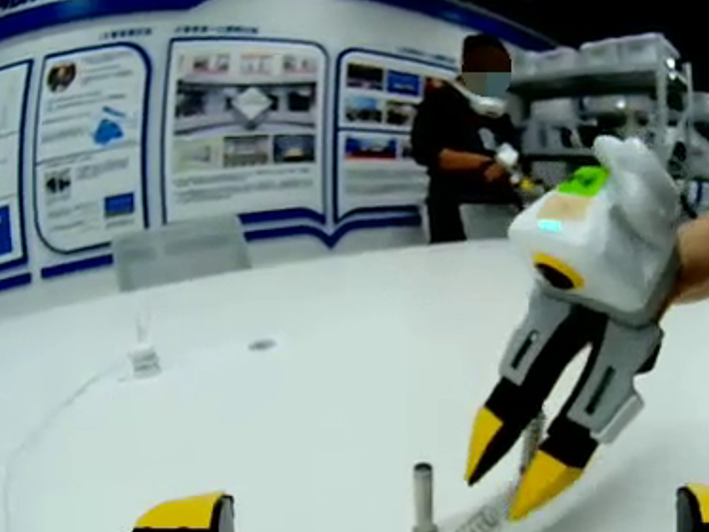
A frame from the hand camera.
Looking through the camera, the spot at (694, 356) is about 0.396 m away.
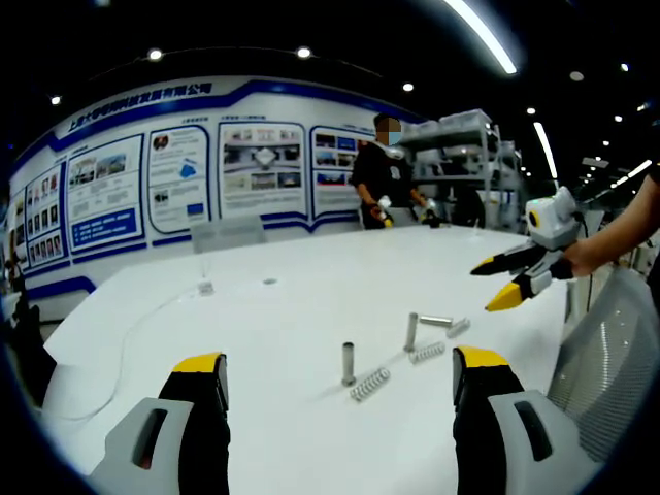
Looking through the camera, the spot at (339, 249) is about 0.903 m away.
